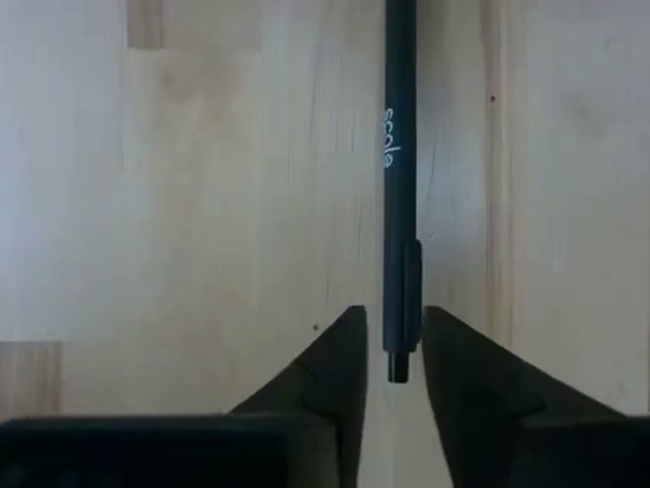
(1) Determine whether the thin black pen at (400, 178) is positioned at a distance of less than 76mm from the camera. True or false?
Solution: False
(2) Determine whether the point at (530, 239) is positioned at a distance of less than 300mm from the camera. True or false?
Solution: True
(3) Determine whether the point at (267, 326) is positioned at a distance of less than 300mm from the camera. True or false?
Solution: True
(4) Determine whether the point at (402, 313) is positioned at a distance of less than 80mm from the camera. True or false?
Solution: False
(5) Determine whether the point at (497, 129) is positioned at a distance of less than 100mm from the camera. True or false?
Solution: False
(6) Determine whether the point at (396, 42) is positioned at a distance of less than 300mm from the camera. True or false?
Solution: True
